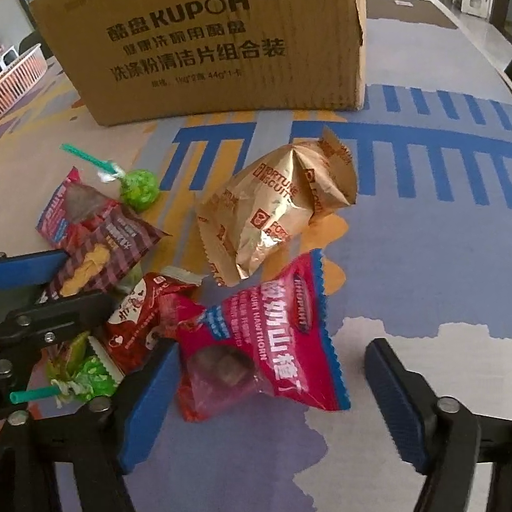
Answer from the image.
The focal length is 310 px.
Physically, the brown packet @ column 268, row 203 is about 0.080 metres in length.
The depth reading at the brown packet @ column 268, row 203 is 0.121 metres.
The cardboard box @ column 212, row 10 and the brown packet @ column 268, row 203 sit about 0.126 metres from each other.
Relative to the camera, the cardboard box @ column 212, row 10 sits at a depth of 0.134 metres.
